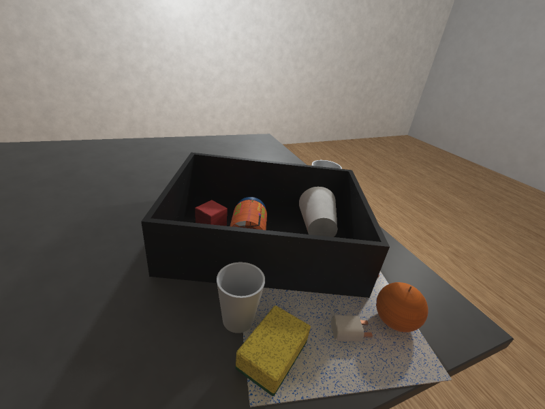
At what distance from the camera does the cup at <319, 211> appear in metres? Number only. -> 0.630
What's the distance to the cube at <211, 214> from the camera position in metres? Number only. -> 0.627
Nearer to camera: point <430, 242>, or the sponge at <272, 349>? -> sponge at <272, 349>
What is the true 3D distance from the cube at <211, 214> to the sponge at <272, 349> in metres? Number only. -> 0.316
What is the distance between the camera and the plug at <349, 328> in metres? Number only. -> 0.452
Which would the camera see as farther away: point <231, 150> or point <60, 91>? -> point <60, 91>
